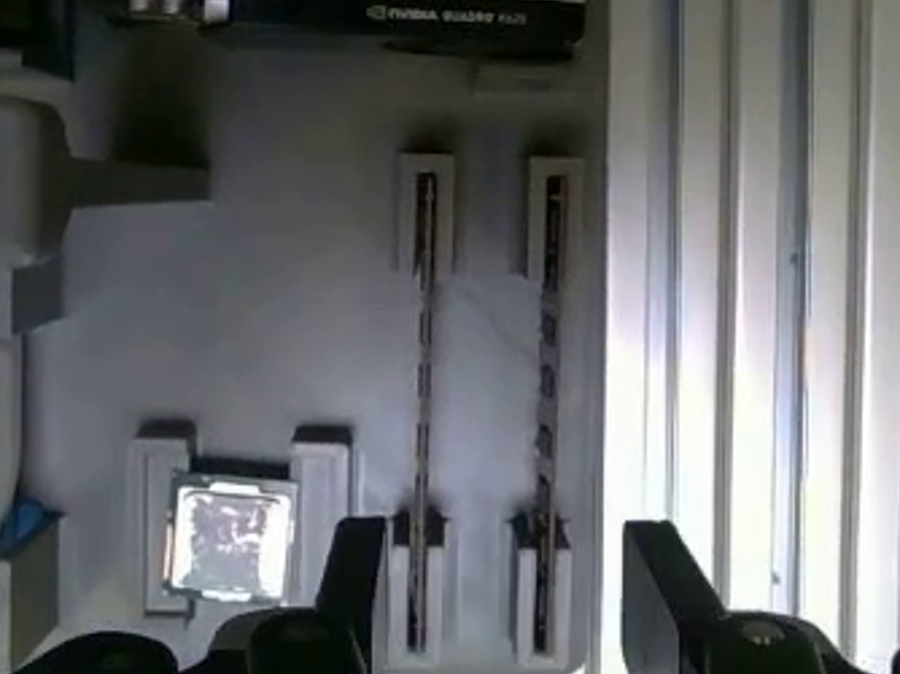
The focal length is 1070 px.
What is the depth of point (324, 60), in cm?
31.1
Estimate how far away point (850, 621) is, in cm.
32.8
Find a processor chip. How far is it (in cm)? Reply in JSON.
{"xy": [230, 545], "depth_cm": 30.8}
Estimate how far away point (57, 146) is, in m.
0.19
